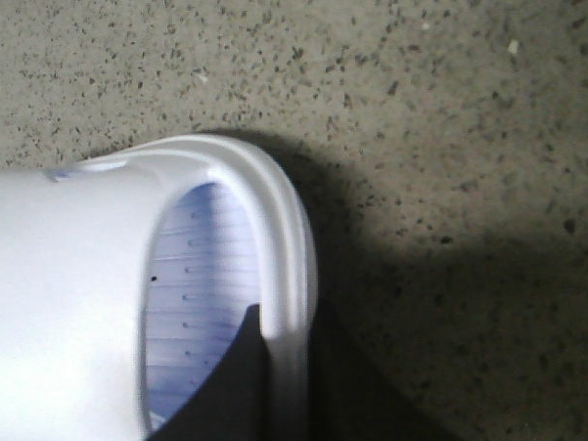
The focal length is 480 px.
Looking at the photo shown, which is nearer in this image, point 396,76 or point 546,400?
point 546,400

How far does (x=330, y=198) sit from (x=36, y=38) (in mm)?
178

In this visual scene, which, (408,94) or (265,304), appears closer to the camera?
(265,304)

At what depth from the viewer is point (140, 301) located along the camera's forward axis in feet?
0.382

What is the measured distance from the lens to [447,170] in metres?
0.119

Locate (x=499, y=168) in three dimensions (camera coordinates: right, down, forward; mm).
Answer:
(48, -12, 112)

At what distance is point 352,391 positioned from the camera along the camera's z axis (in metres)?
0.076

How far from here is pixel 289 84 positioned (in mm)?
146

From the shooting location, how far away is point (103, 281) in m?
0.122

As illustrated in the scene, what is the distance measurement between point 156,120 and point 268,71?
53 millimetres

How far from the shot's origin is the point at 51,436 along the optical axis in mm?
126

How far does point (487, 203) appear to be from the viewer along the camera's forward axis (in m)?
0.114

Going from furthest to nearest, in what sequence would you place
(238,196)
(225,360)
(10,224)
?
(10,224)
(238,196)
(225,360)

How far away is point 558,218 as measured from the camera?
0.106 metres

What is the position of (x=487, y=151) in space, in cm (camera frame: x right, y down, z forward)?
(4.6, -1.6, 11.4)

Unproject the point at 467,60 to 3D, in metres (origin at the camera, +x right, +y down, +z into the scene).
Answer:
(0.042, -0.039, 0.117)

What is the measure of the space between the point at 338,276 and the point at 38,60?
0.184 meters

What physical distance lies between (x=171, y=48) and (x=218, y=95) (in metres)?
0.031

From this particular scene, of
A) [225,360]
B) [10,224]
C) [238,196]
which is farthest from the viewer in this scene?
[10,224]

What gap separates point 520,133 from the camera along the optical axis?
0.110 m

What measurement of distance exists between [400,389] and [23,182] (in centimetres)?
12.6

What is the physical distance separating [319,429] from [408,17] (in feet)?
0.343

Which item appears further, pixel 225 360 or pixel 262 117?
pixel 262 117
